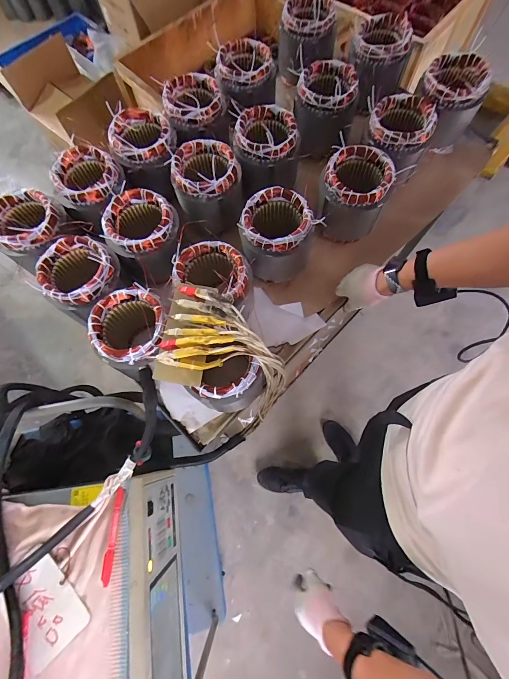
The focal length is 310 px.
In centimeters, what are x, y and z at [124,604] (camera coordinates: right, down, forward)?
(-20.9, 42.4, 50.1)

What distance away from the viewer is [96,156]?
28.38 inches

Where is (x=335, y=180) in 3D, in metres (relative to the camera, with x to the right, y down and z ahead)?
(0.172, -0.337, 0.664)

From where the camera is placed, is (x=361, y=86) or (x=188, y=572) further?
(x=188, y=572)

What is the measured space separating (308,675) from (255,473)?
0.79 metres

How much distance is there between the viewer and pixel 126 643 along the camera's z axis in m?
0.49

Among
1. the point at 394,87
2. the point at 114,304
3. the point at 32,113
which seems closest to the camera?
the point at 114,304

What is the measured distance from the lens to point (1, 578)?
498mm

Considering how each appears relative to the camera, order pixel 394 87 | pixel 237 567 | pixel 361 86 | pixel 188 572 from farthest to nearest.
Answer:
pixel 237 567 → pixel 188 572 → pixel 394 87 → pixel 361 86

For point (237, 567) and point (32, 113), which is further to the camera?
point (32, 113)

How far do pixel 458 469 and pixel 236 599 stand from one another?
1.37 meters

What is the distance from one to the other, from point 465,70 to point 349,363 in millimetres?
1199

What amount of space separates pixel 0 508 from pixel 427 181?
3.858 feet

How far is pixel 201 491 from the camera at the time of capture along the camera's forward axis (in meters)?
1.31

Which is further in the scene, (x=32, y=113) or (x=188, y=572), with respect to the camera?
(x=32, y=113)

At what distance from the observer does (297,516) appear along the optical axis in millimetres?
1367

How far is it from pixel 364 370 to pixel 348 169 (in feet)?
3.76

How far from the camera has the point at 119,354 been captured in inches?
21.70

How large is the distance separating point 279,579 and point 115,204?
149.7 cm

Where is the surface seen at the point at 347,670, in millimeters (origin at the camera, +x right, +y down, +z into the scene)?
(133, 473, 448)

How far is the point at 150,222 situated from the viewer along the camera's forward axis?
0.73 meters

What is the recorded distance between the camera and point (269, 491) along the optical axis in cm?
139.9

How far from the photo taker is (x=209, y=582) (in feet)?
3.86
